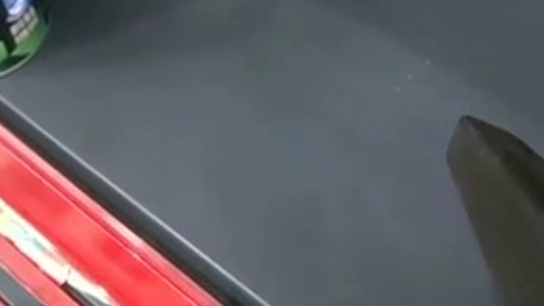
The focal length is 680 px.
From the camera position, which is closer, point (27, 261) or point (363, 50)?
point (363, 50)

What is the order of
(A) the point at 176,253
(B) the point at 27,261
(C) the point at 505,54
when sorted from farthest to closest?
1. (B) the point at 27,261
2. (C) the point at 505,54
3. (A) the point at 176,253

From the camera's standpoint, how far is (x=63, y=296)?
2.204 ft

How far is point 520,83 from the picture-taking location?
301 millimetres

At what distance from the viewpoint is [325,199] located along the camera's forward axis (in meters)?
0.264

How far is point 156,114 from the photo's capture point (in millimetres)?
278

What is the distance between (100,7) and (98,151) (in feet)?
0.262

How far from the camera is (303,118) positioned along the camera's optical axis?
283 millimetres

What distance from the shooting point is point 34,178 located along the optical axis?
0.896ft

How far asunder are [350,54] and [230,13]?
2.21 inches

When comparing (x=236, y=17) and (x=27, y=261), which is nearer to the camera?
(x=236, y=17)

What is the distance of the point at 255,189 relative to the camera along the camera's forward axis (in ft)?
0.865

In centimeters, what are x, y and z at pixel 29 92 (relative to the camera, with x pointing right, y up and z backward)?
(-10.5, 2.6, -28.1)

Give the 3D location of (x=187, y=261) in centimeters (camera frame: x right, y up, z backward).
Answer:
(-3.2, -4.1, -25.0)

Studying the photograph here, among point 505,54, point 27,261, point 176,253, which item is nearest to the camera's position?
point 176,253

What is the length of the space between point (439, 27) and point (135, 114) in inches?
5.39

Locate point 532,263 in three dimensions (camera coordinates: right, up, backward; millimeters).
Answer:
(36, -16, -106)

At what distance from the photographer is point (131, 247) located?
25.4cm

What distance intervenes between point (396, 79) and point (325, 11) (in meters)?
0.046

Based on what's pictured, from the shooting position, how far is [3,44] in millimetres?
268

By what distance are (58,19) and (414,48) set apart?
158 mm

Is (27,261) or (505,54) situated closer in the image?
(505,54)
